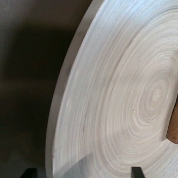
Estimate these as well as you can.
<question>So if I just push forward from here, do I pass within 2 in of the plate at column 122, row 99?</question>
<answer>No.</answer>
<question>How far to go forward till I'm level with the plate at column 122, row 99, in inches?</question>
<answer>~1.1 in.</answer>
